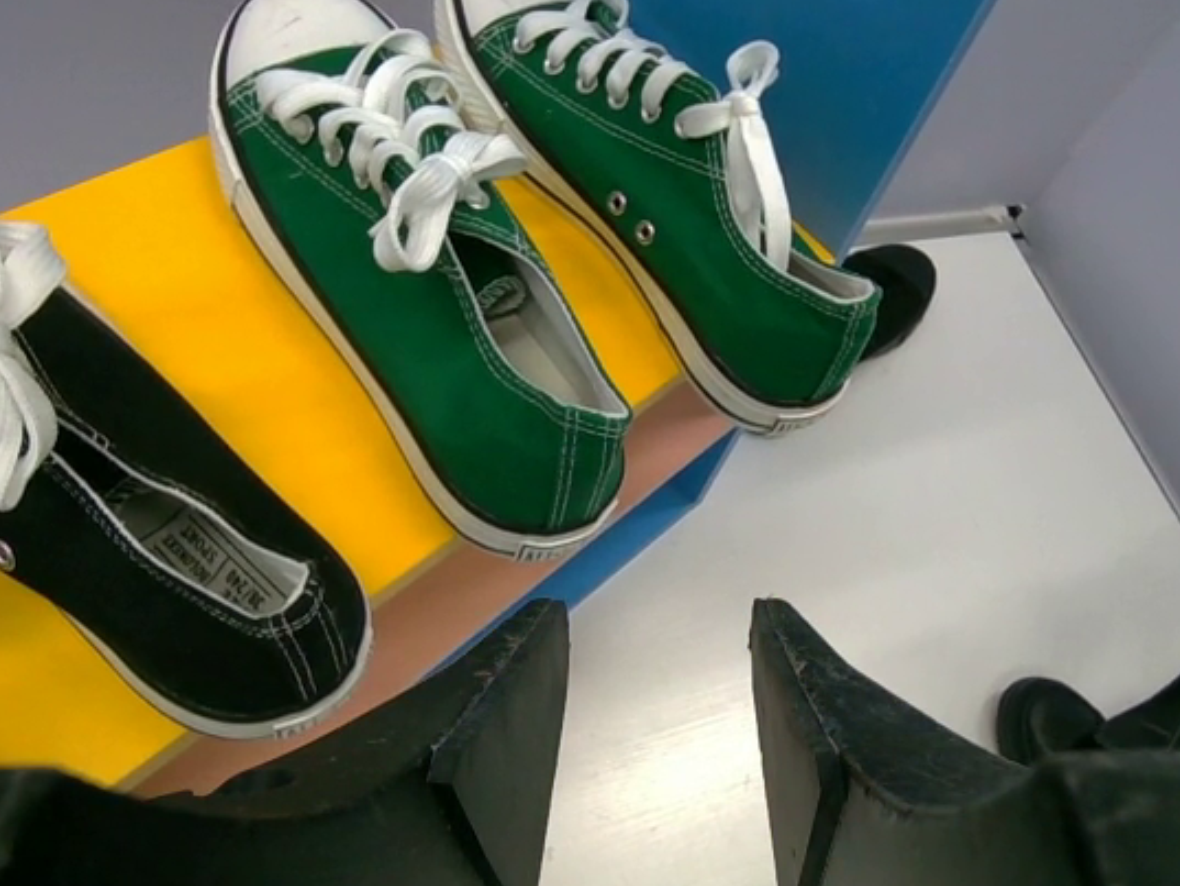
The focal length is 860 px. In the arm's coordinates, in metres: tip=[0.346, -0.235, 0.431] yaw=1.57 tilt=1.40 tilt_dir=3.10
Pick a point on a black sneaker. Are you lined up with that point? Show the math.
Black sneaker: pixel (78, 522)
Going straight down, the gripper lands at: (504, 881)
Offset right in the picture ≈ -0.131 m
Offset up in the picture ≈ 0.043 m
Picture right, in the arm's axes = (cos(yaw), sin(yaw)) = (cos(1.57), sin(1.57)) = (0.001, 1.000)
Picture up, in the arm's axes = (-sin(yaw), cos(yaw)) = (-1.000, 0.001)
Move = offset right · picture right + offset up · picture up = -0.131 · (0.001, 1.000) + 0.043 · (-1.000, 0.001) = (-0.043, -0.131) m
New position = tip + move = (0.346, -0.235) + (-0.043, -0.131) = (0.303, -0.366) m
Distance to move = √((-0.043)² + (-0.131)²) = 0.138 m
Lined up (within 0.02 m)? 0.138 ≥ 0.02, so no
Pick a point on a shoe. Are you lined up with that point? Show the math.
Shoe: pixel (341, 144)
Going straight down, the gripper lands at: (504, 881)
Offset right in the picture ≈ -0.096 m
Offset up in the picture ≈ 0.191 m
Picture right, in the arm's axes = (cos(yaw), sin(yaw)) = (cos(1.57), sin(1.57)) = (0.001, 1.000)
Picture up, in the arm's axes = (-sin(yaw), cos(yaw)) = (-1.000, 0.001)
Move = offset right · picture right + offset up · picture up = -0.096 · (0.001, 1.000) + 0.191 · (-1.000, 0.001) = (-0.191, -0.096) m
New position = tip + move = (0.346, -0.235) + (-0.191, -0.096) = (0.155, -0.331) m
Distance to move = √((-0.191)² + (-0.096)²) = 0.214 m
Lined up (within 0.02 m)? 0.214 ≥ 0.02, so no
